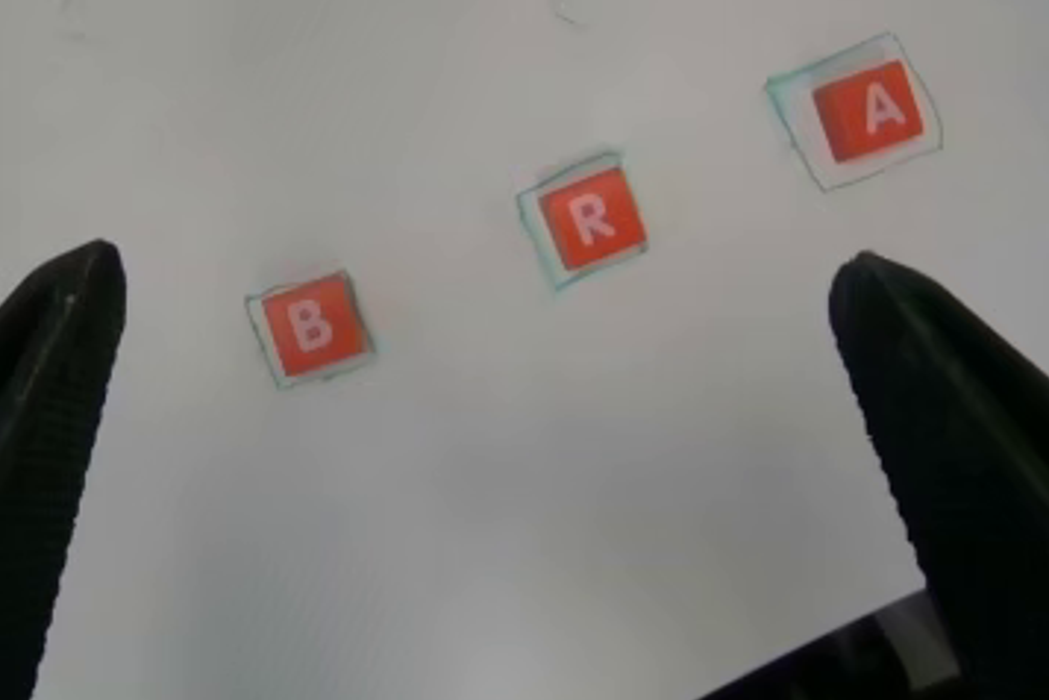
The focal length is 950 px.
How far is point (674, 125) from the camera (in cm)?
36.3
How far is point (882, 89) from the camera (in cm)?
35.1
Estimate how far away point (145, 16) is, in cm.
35.2
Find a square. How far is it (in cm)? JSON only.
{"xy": [307, 316], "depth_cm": 34.1}
